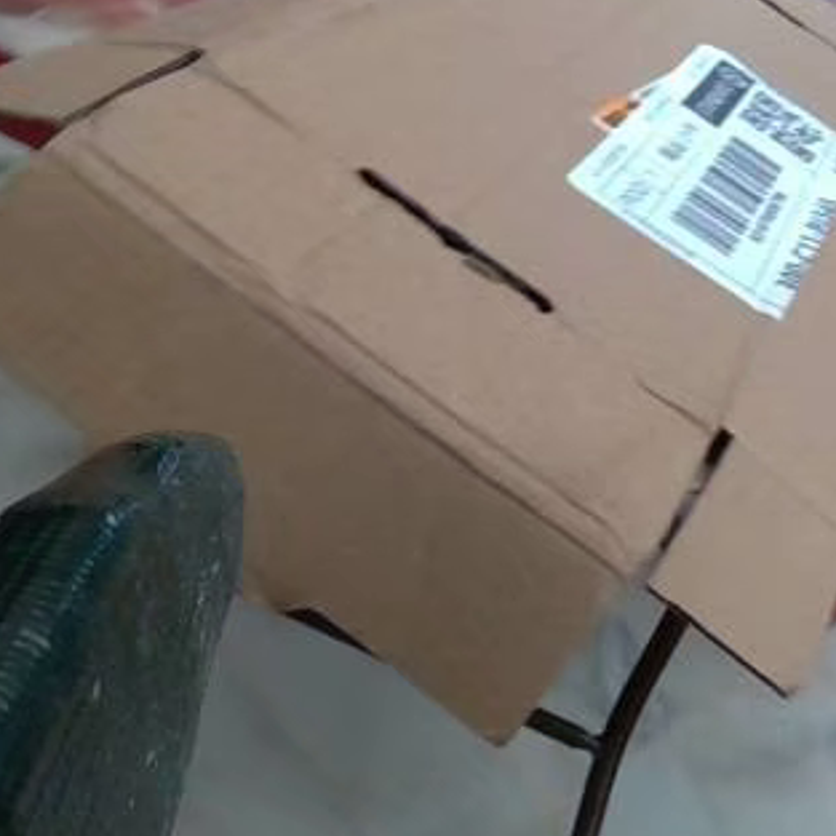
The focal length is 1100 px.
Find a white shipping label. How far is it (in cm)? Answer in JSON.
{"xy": [722, 172], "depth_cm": 23.7}
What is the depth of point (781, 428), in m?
0.181
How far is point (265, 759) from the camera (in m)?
0.871
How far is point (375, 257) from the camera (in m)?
0.164
